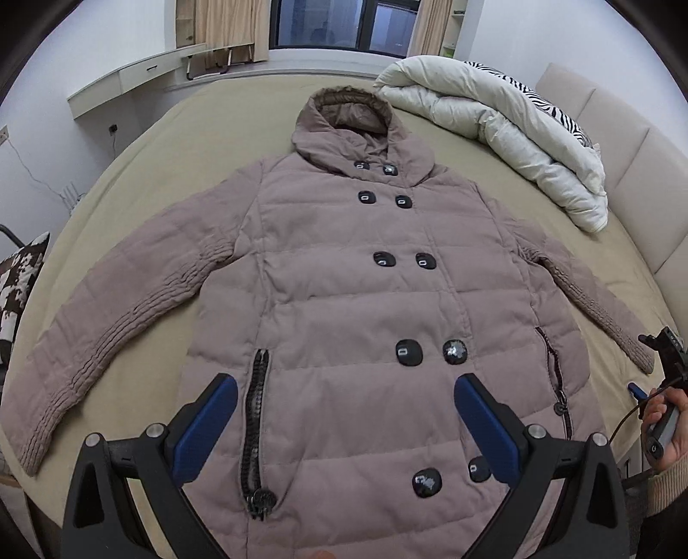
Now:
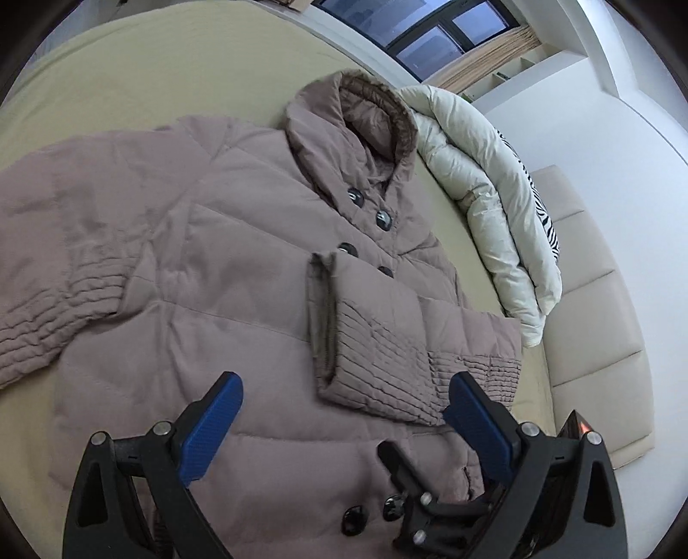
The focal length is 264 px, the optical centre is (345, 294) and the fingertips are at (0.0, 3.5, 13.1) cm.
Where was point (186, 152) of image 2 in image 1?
[243, 186]
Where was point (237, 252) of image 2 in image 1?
[292, 217]
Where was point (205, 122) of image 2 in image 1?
[245, 168]
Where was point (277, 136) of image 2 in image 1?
[293, 156]
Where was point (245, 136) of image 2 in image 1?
[274, 165]
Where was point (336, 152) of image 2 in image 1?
[333, 146]
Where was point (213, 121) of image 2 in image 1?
[250, 166]
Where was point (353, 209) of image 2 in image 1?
[360, 171]
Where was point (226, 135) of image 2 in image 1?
[262, 169]
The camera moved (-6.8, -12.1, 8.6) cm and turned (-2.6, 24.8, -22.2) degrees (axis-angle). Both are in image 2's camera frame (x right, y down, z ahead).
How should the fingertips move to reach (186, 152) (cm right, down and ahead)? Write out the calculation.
Match in image 1: (243, 186)
Lens distortion: large, but it mostly cancels out here
Corrected for the turn = (243, 186) rotated by (2.6, -24.8, 22.2) degrees = (148, 72)
Parallax in y = 72 − 152 = -80 px
Pixels from centre = 72 − 294 = -222 px
Depth = (focal length × move down − pixels from centre × move ahead) ÷ parallax = (264 × (-12.1) − (-222) × 8.6) ÷ (-80) = (-3194.4 − (-1909.2)) ÷ (-80) = -1285.2 ÷ (-80) = 16.1 cm
Right of the camera ≈ -12.8 cm
Down from the camera ≈ -11.5 cm
From the fingertips = (right, down, depth) − fingertips = (-12.8, -11.5, 16.1) − (0.0, 3.5, 13.1) = (-12.8, -15.0, 3.0) cm
Is that point where the fingertips would close? no
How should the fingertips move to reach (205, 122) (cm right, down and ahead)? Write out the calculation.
Match in image 1: (245, 168)
Lens distortion: too large to triangulate
Estimated depth ≈ 18.4 cm
Right of the camera ≈ -13.3 cm
Down from the camera ≈ -16.3 cm
From the fingertips = (right, down, depth) − fingertips = (-13.3, -16.3, 18.4) − (0.0, 3.5, 13.1) = (-13.3, -19.8, 5.3) cm
Is that point where the fingertips would close? no
